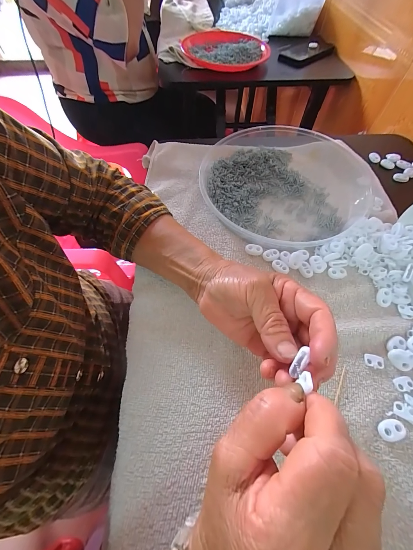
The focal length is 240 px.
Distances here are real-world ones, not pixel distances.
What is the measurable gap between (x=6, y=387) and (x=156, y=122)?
0.897m

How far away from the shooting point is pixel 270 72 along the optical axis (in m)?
0.625

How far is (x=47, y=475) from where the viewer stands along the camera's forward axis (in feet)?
0.989

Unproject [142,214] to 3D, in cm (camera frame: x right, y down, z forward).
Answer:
(-7.2, -7.0, 26.7)

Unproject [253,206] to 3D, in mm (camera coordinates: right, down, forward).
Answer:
(69, -103, 350)

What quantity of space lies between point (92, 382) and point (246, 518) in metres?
0.263

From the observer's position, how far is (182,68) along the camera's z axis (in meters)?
0.626

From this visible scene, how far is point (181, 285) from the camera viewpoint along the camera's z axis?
0.260 metres

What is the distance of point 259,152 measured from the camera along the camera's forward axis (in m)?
0.395

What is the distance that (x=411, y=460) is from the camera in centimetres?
22.1

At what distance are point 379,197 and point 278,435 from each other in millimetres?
382

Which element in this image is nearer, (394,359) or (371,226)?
(394,359)

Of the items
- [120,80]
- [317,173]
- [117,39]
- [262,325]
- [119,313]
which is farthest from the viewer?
[120,80]

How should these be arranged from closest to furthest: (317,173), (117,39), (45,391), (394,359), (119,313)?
(45,391)
(394,359)
(317,173)
(119,313)
(117,39)

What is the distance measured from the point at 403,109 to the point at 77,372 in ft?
2.391

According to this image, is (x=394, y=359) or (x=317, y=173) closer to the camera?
(x=394, y=359)

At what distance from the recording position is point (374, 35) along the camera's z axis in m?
0.659

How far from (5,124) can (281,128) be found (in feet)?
1.240

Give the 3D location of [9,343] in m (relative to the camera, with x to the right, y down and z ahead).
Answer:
(-0.162, 0.055, 0.205)

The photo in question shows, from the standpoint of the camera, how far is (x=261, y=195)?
0.361 metres

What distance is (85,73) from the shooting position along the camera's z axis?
69.6 centimetres

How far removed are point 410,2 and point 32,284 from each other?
1006 millimetres

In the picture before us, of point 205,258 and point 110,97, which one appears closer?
point 205,258
